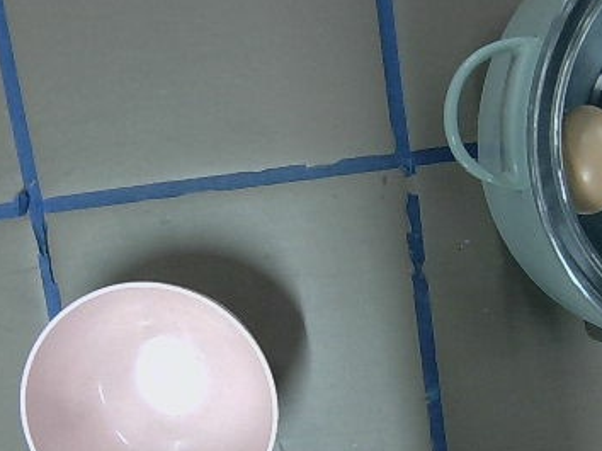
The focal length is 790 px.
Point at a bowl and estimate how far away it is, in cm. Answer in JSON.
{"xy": [148, 387], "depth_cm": 51.8}
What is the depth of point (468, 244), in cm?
50.8
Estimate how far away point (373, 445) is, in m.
0.530
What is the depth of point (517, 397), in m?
0.522
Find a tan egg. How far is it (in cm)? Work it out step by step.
Position in the image: (594, 147)
Edges: (588, 107), (600, 210)
Span in the image = √((600 − 588)² + (210 − 107)²) = 104 px
True span ≈ 5.6 cm
Distance = focal length × true span / span in the image = 790 × 5.6 / 104 = 42.5 cm
